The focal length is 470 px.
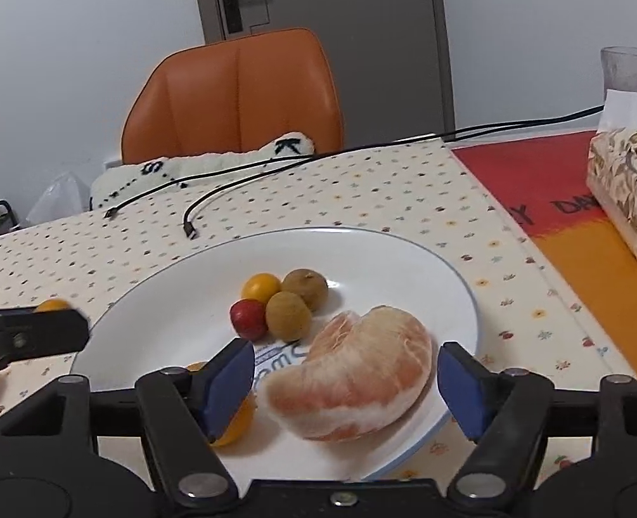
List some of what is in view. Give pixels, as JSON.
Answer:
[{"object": "peeled pomelo segment", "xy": [352, 382]}]

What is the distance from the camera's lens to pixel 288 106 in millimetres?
847

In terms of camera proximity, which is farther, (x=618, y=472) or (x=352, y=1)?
(x=352, y=1)

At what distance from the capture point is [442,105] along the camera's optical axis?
69.11 inches

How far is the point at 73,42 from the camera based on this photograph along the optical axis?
148.0cm

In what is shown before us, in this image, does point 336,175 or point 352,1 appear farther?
point 352,1

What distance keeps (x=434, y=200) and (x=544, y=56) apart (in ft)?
2.912

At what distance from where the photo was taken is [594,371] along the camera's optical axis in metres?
0.200

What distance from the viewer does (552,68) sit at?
0.992 metres

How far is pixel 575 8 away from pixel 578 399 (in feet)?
3.490

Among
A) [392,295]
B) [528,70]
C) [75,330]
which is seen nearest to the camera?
[75,330]

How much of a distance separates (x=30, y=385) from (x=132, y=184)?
25.17 inches

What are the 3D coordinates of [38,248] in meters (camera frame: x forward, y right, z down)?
(0.485, -0.328, -0.009)

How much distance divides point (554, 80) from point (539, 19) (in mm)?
161

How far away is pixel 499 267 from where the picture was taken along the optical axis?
0.297 meters

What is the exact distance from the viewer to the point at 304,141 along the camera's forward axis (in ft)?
2.585

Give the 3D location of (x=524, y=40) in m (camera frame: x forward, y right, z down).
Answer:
(1.083, 0.548, -0.583)

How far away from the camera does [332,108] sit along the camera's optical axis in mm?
769
